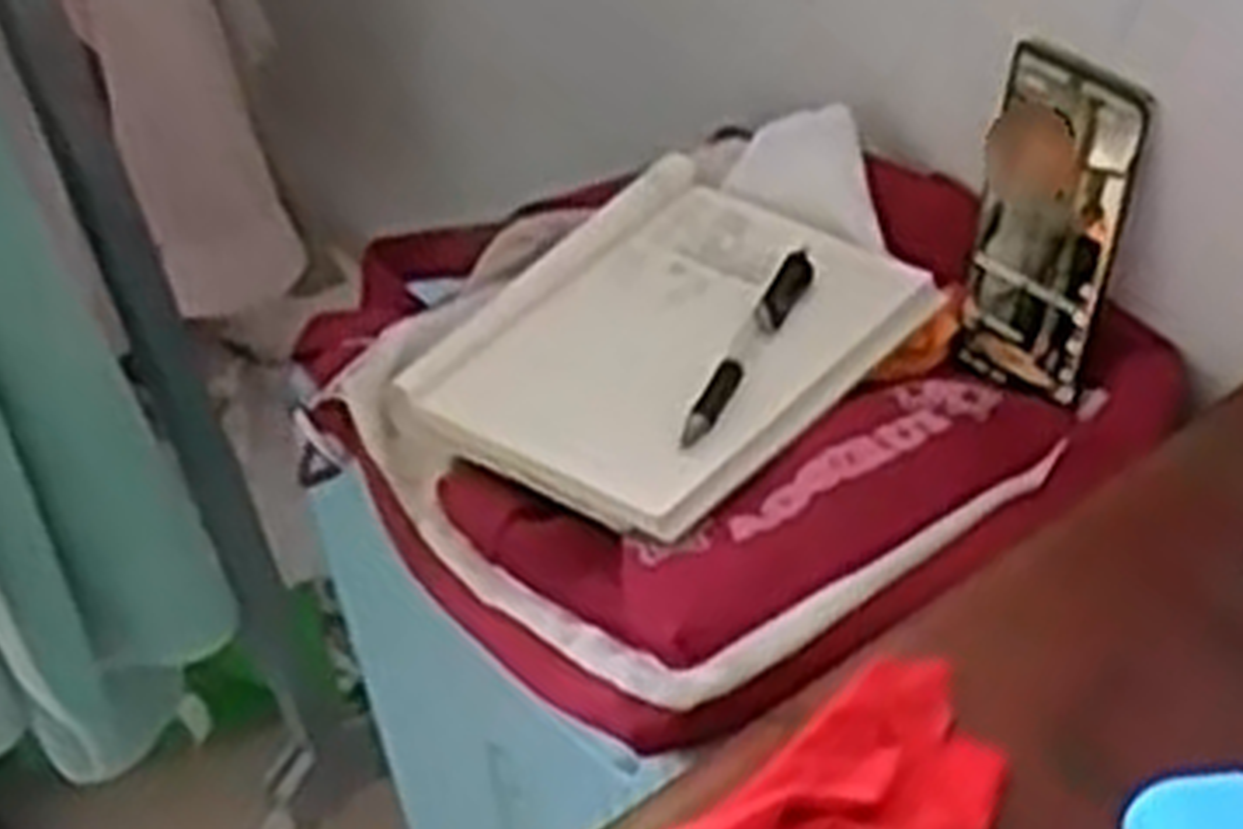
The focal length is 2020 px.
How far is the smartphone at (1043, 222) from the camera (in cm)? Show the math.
Opposite edges: (1087, 61), (1002, 383)
Physical span across the line of sight ~ 14.5 cm
Apparent span = sqrt((1087 - 1002)**2 + (383 - 61)**2) = 333 px
Depth = focal length * physical span / apparent span = 2020 * 14.5 / 333 = 88.0 cm
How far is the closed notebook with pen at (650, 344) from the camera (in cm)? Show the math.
Opposite edges: (394, 382), (941, 292)
Physical span across the line of sight ~ 24.4 cm
Apparent span = sqrt((941 - 394)**2 + (382 - 292)**2) = 554 px
Depth = focal length * physical span / apparent span = 2020 * 24.4 / 554 = 89.0 cm
